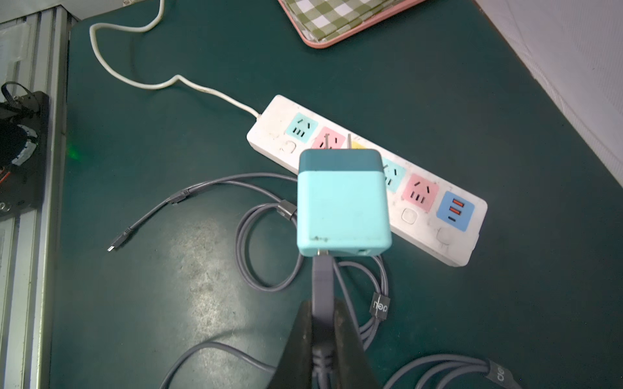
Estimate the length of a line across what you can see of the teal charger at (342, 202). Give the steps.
Real size ≈ 3.9 cm
Edge pixels: (297, 203), (387, 202)
Size in pixels = √((387 − 297)² + (203 − 202)²) = 90 px
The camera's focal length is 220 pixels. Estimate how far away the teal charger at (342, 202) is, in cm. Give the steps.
Distance = focal length × real size ÷ size in pixels = 220 × 3.9 ÷ 90 = 9.5 cm
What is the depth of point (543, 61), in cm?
35.5
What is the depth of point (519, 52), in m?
0.369
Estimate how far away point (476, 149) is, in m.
0.313
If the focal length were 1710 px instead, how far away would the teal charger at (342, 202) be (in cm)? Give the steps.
Distance = focal length × real size ÷ size in pixels = 1710 × 3.9 ÷ 90 = 74.1 cm
